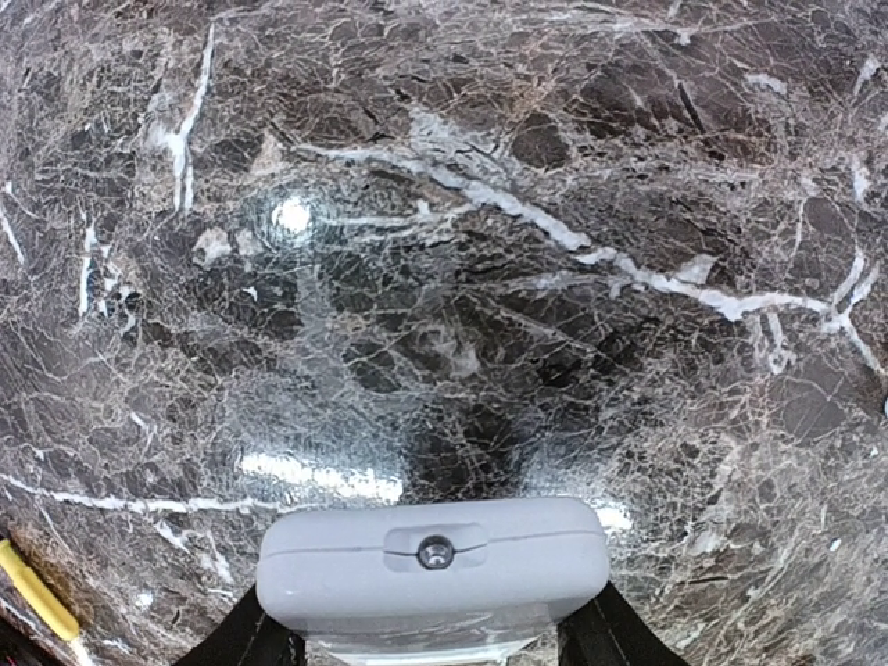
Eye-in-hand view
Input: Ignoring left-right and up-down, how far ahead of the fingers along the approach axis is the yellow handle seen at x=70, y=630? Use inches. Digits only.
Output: 1.6
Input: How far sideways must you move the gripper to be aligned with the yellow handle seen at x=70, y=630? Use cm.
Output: left: 23.7
